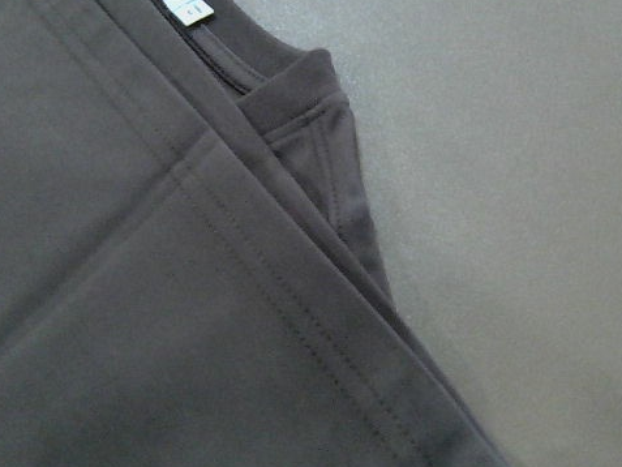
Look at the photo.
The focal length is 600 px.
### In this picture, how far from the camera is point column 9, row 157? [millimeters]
~219 mm

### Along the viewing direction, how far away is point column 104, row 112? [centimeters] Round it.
~22 cm

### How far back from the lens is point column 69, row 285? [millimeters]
~196 mm

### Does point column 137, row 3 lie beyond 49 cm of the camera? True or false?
false

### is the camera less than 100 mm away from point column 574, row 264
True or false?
false

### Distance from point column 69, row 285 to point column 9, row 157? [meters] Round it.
~0.06 m

